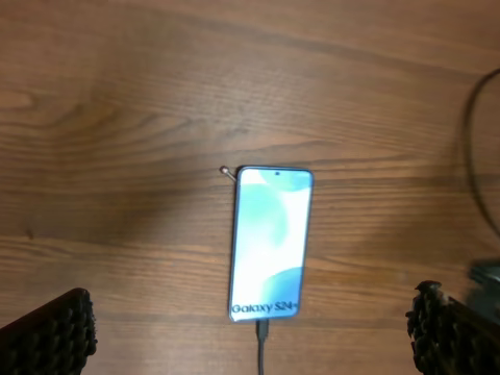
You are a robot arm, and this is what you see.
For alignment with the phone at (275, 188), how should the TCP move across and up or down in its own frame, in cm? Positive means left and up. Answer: (-3.2, -7.1)
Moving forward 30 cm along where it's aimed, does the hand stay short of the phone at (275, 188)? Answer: nope
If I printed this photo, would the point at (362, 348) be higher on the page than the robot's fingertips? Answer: nope
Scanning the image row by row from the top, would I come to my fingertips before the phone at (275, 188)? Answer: nope
